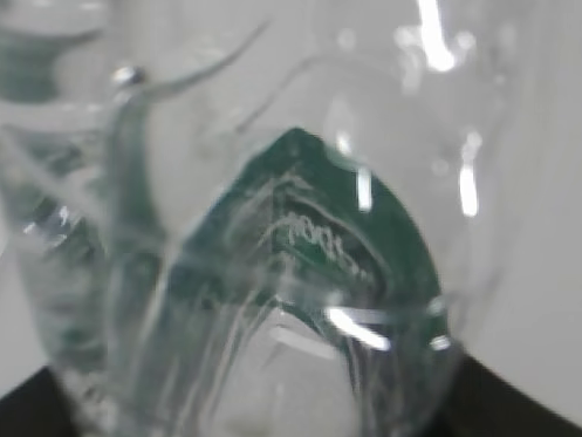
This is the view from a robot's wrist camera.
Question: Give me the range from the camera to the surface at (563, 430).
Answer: Roughly 0.070 metres.

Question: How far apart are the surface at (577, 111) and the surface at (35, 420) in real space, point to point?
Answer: Roughly 0.329 metres.

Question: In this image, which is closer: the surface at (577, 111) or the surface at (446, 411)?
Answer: The surface at (446, 411).

